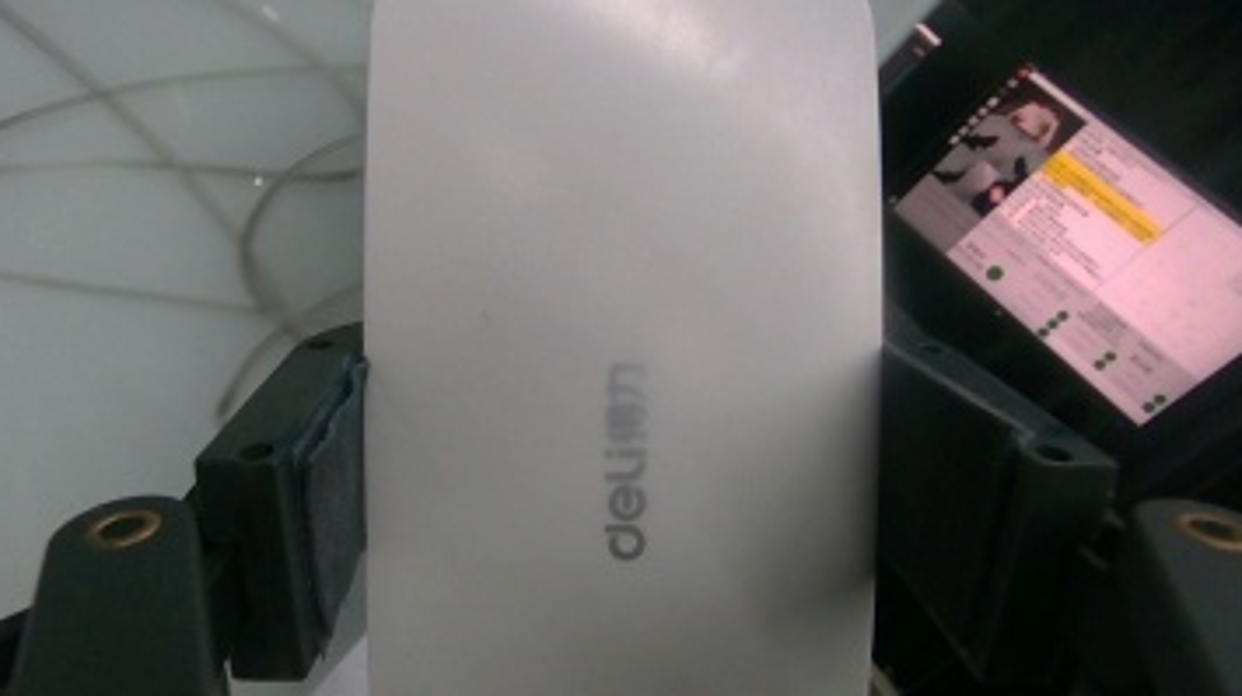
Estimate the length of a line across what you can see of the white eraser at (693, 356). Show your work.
Physical size: about 6.0 cm
Edges: (369, 356), (879, 356)
Size in pixels = 879 - 369 = 510 px
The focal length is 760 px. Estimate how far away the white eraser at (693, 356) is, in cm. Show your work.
Depth = focal length * physical size / size in pixels = 760 * 6.0 / 510 = 8.9 cm
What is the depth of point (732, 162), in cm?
8.9
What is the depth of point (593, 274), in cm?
8.8
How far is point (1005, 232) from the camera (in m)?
1.40
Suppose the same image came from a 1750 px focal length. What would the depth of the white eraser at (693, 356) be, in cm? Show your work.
Depth = focal length * physical size / size in pixels = 1750 * 6.0 / 510 = 20.6 cm
